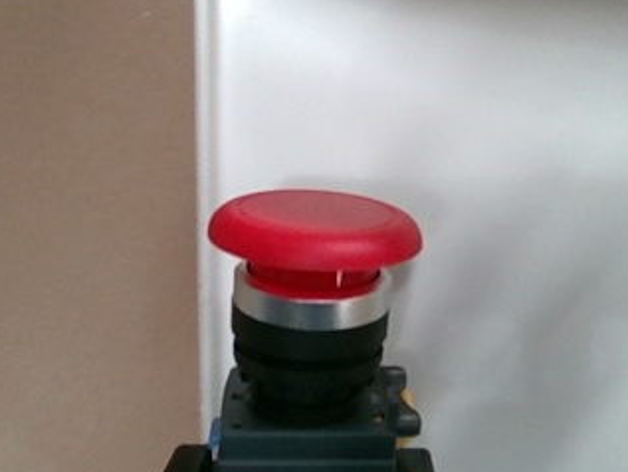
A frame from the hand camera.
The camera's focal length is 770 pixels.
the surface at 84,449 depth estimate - 37.5 cm
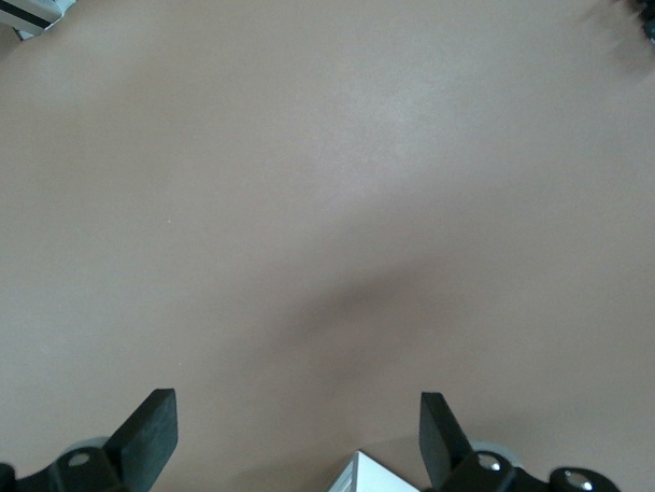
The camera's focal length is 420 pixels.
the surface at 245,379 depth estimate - 47.6 cm
